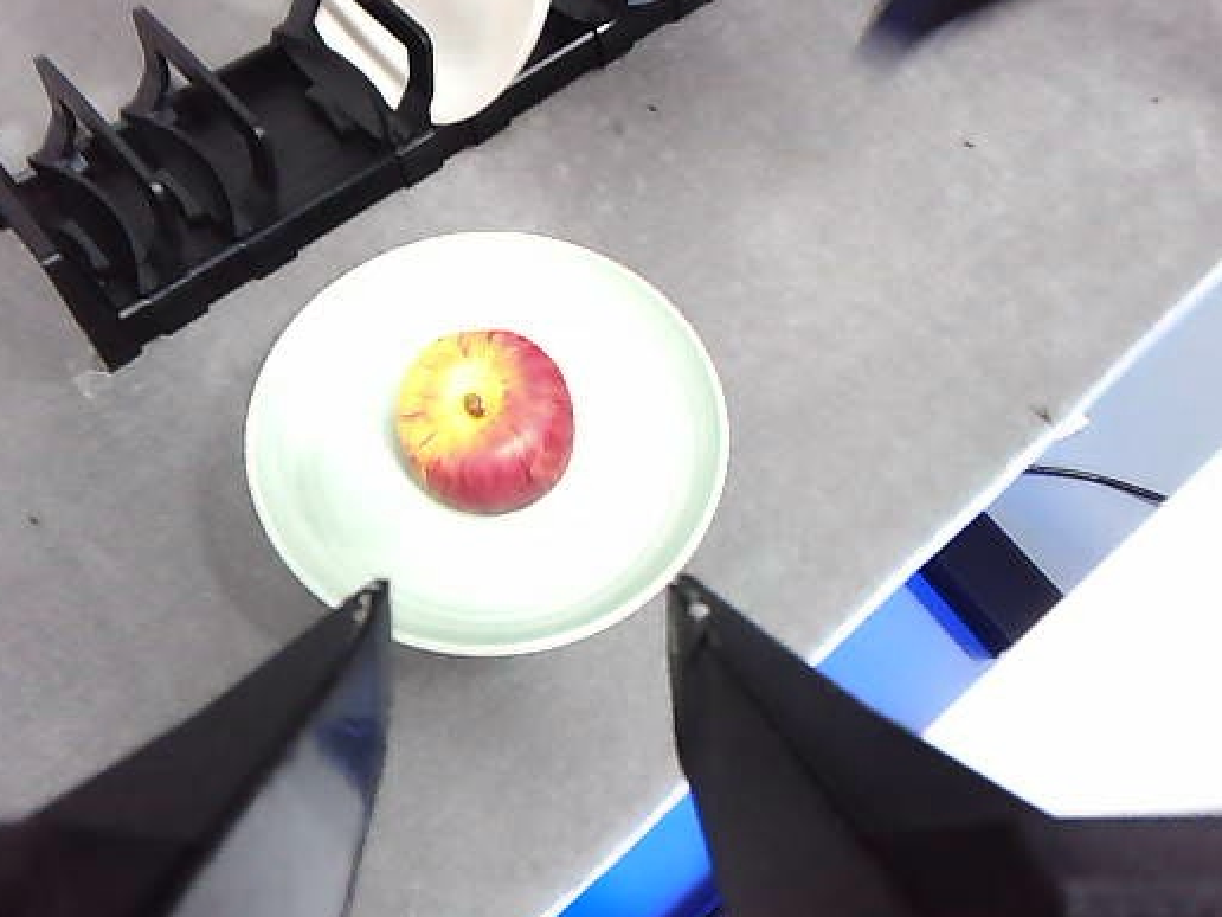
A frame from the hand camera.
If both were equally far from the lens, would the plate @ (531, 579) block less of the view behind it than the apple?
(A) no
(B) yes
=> A
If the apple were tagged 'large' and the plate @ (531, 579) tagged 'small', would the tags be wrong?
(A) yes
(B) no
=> A
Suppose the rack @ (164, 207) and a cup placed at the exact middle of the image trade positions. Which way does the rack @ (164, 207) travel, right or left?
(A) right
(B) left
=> A
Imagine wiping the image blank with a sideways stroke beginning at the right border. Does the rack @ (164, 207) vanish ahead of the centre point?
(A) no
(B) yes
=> A
